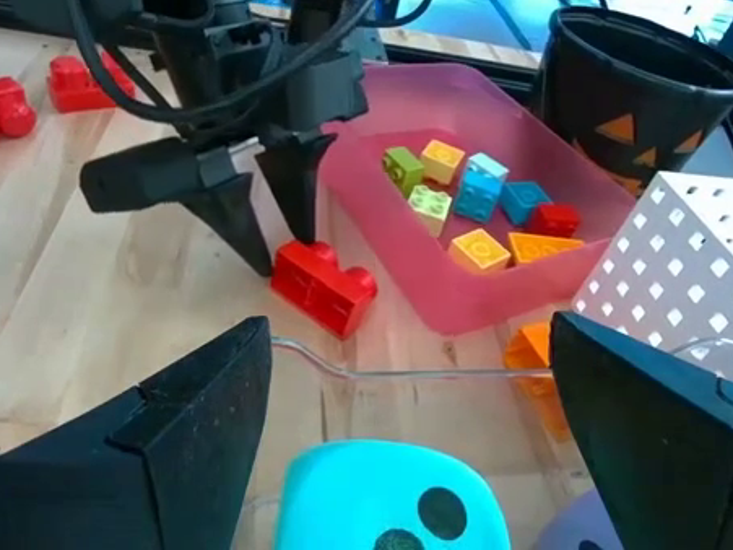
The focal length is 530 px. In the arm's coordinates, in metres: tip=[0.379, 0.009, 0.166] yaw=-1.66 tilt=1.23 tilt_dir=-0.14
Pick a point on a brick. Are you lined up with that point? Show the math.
Brick: pixel (324, 283)
Going straight down, the gripper lands at: (361, 534)
Error right in the picture: about -0.020 m
Error up in the picture: about 0.161 m
Picture right, in the arm's axes = (cos(yaw), sin(yaw)) = (cos(-1.66), sin(-1.66)) = (-0.089, -0.996)
Picture up, in the arm's axes = (-sin(yaw), cos(yaw)) = (0.996, -0.089)
Move = error right * picture right + error up * picture up = -0.020 * (-0.089, -0.996) + 0.161 * (0.996, -0.089) = (0.162, 0.006) m
New position = tip + move = (0.379, 0.009) + (0.162, 0.006) = (0.541, 0.015) m
Length of the move = sqrt(0.162^2 + 0.006^2) = 0.162 m
Lined up (within 0.02 m)? 0.162 >= 0.02, so no
